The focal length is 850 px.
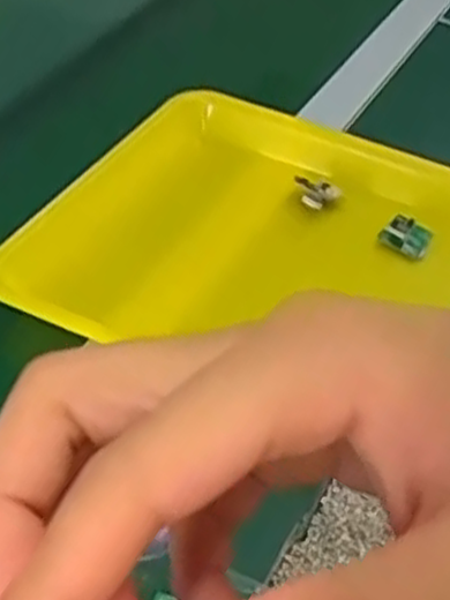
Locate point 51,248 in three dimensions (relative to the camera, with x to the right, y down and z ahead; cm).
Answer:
(-12.7, -3.6, 64.6)

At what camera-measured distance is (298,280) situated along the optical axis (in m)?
0.605

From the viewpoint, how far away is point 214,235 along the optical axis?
627 mm

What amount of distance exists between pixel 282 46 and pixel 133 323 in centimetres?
92.0

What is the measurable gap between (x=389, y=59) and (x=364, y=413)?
5.516 feet

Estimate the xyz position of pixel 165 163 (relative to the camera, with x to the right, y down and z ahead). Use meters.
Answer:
(-0.042, -0.096, 0.629)

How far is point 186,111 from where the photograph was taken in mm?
632

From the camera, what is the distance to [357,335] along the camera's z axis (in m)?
0.146

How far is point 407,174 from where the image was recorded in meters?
0.595

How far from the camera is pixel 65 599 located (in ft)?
0.448

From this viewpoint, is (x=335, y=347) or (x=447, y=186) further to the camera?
(x=447, y=186)

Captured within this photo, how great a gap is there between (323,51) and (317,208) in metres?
0.968

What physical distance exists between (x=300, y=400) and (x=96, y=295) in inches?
20.46

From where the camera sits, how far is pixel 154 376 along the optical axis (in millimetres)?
167

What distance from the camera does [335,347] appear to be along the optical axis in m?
0.145

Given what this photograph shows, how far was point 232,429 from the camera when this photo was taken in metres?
0.142

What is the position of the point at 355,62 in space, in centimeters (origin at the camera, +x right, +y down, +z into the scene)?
(26.4, -46.9, 175.4)

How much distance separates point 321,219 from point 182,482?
18.34 inches

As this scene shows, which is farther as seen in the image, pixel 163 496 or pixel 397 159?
pixel 397 159

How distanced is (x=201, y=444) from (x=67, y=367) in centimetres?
4.0
